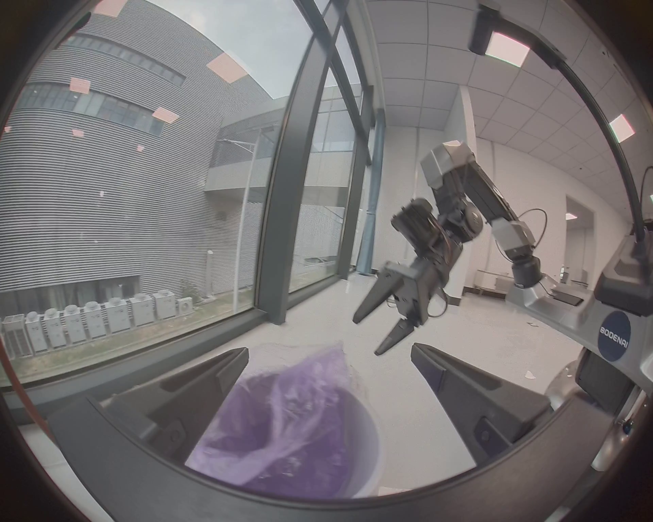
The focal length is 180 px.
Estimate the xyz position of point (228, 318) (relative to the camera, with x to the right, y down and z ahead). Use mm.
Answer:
(-420, 244, 680)

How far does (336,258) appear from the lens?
2.008m

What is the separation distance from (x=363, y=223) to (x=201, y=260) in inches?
95.19

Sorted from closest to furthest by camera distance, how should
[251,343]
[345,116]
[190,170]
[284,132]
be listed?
[190,170] → [251,343] → [284,132] → [345,116]

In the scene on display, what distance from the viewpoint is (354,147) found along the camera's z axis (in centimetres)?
193.1

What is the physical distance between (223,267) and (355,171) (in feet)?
6.181

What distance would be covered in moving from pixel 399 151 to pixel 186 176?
326.9cm

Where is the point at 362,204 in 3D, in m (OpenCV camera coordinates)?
(0.560, -0.903, 2.659)

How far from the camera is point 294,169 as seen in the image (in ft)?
2.419

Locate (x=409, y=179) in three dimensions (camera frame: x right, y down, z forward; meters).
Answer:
(1.408, -1.376, 2.637)

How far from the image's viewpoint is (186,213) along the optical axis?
47.2cm

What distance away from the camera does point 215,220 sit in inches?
22.95

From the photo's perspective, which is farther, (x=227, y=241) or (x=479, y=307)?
(x=479, y=307)

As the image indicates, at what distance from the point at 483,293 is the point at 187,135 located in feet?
12.838

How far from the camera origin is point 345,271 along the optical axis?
209.7 centimetres

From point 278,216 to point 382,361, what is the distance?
30.49 inches

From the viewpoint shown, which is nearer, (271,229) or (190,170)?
(190,170)

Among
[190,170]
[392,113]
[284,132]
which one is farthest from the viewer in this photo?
[392,113]

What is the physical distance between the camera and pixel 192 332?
20.13 inches

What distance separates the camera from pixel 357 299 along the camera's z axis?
1442 mm

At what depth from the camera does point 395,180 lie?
106.07 inches

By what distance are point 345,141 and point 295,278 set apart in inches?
60.81

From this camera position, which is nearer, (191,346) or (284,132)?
(191,346)
